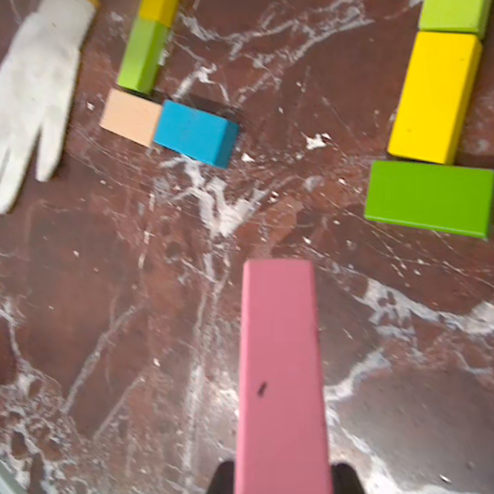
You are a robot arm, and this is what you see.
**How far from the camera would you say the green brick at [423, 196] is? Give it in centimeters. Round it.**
I'd estimate 25 centimeters.

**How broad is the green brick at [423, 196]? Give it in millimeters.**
About 29 millimeters across.

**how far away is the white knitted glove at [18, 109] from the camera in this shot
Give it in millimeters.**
Close to 460 millimeters.

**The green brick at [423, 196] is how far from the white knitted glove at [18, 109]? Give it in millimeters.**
Somewhere around 386 millimeters.

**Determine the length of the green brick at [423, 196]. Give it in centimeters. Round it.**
It comes to about 6 centimeters.

